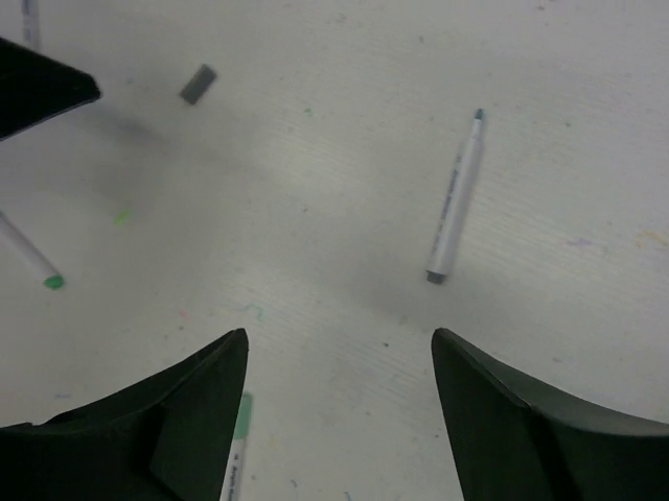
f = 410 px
How distant is the spot at [349, 128] from the spot at [650, 39], in millimetres? A rough figure will do. Don't use digits. one hundred eighty-two millimetres
So which is further, the spot at [535, 484] or the spot at [444, 85]? the spot at [444, 85]
please estimate depth for the spot at [165, 337]
Report lengths in millimetres. A rough figure will do. Don't use digits. three hundred eighteen millimetres
How far away from the viewer does the spot at [471, 163] sit, in millimetres? A rough figure will do. Don't use digits. two hundred fifty-six millimetres
What distance is the spot at [650, 39] from the camera at, in millimetres? A rough figure will do. Don't use digits. two hundred thirty-three millimetres
